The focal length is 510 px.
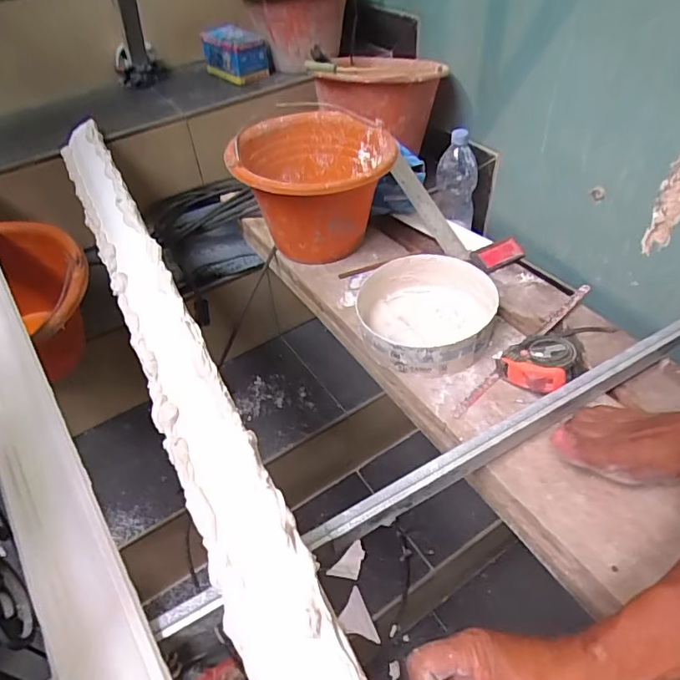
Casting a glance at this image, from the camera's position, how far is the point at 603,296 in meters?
0.976

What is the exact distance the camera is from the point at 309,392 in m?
1.023

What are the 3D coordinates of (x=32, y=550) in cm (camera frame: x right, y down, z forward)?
(-27.2, 18.7, 45.1)

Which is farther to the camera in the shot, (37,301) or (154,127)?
(154,127)

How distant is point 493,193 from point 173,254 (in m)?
0.696

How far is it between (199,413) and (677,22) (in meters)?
0.831

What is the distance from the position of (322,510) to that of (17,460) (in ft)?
2.249

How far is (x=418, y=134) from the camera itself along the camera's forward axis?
1.120m

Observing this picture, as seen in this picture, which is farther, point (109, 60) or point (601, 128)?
point (109, 60)

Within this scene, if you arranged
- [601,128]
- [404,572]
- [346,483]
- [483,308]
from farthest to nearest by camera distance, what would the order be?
1. [346,483]
2. [404,572]
3. [601,128]
4. [483,308]

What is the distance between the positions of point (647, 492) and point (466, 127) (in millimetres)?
811

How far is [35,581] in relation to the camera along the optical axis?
17.20 inches

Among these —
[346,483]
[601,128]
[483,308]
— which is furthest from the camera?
[346,483]

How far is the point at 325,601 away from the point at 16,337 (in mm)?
492

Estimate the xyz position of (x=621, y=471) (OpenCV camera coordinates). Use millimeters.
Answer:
(272, 127, 491)

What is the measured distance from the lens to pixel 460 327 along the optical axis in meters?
0.716

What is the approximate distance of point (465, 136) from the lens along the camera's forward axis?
107.8 centimetres

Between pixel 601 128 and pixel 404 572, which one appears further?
pixel 404 572

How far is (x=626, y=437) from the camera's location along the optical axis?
49.8 cm

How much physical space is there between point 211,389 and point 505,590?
3.095ft

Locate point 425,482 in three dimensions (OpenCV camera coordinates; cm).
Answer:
(8.4, 13.9, 49.9)

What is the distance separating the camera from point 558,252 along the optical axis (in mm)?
1000

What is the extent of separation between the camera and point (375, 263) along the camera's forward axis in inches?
32.94
